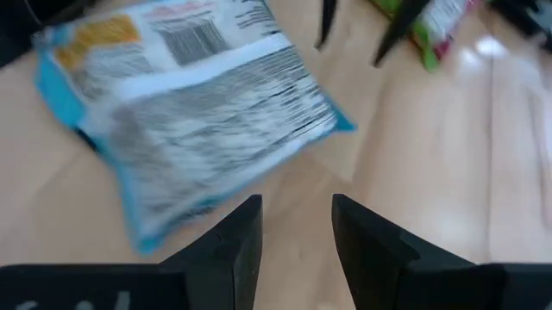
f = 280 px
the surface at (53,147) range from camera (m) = 0.126
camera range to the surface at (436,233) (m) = 0.205
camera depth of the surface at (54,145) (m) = 0.127
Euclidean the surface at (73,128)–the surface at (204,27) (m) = 0.080
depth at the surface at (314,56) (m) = 0.217
